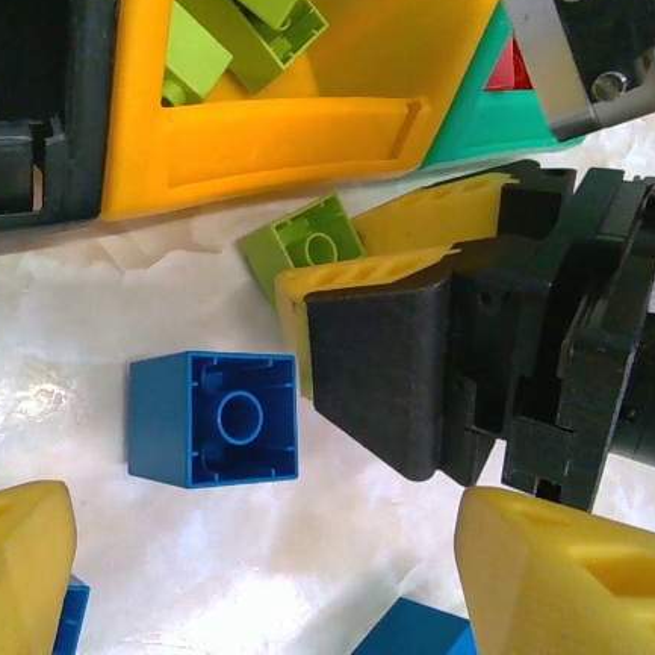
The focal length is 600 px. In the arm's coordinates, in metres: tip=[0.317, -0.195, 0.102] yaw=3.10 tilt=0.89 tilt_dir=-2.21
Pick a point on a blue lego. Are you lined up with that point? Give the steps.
Blue lego: pixel (212, 413)
Where the gripper would land if lowered vertically: (85, 483)
Offset right in the image ~ 0.018 m
Offset up in the image ~ 0.018 m
Image right, in the arm's axes = (cos(yaw), sin(yaw)) = (cos(3.10), sin(3.10)) = (-0.999, 0.042)
Image up, in the arm's axes = (-sin(yaw), cos(yaw)) = (-0.042, -0.999)
Move = offset right * image right + offset up * image up = 0.018 * (-0.999, 0.042) + 0.018 * (-0.042, -0.999) = (-0.019, -0.017) m
Goal = tip + move = (0.317, -0.195) + (-0.019, -0.017) = (0.298, -0.212) m
Length of the move = sqrt((-0.019)**2 + (-0.017)**2) = 0.025 m
Lined up (within 0.02 m)? 0.025 >= 0.02, so no
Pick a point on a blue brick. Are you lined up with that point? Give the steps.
Blue brick: pixel (80, 595)
Where the gripper would land if lowered vertically: (85, 483)
Offset right in the image ~ -0.006 m
Offset up in the image ~ -0.023 m
Image right, in the arm's axes = (cos(yaw), sin(yaw)) = (cos(3.10), sin(3.10)) = (-0.999, 0.042)
Image up, in the arm's axes = (-sin(yaw), cos(yaw)) = (-0.042, -0.999)
Move = offset right * image right + offset up * image up = -0.006 * (-0.999, 0.042) + (-0.023) * (-0.042, -0.999) = (0.007, 0.023) m
Goal = tip + move = (0.317, -0.195) + (0.007, 0.023) = (0.324, -0.172) m
Length of the move = sqrt(0.007**2 + 0.023**2) = 0.024 m
Lined up (within 0.02 m)? 0.024 >= 0.02, so no
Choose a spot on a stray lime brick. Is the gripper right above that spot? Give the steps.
Stray lime brick: pixel (319, 235)
Where the gripper would land if lowered vertically: (85, 483)
Offset right in the image ~ 0.064 m
Offset up in the image ~ 0.078 m
Image right, in the arm's axes = (cos(yaw), sin(yaw)) = (cos(3.10), sin(3.10)) = (-0.999, 0.042)
Image up, in the arm's axes = (-sin(yaw), cos(yaw)) = (-0.042, -0.999)
Move = offset right * image right + offset up * image up = 0.064 * (-0.999, 0.042) + 0.078 * (-0.042, -0.999) = (-0.067, -0.075) m
Goal = tip + move = (0.317, -0.195) + (-0.067, -0.075) = (0.250, -0.270) m
Length of the move = sqrt((-0.067)**2 + (-0.075)**2) = 0.101 m
Lined up (within 0.02 m)? 0.101 >= 0.02, so no
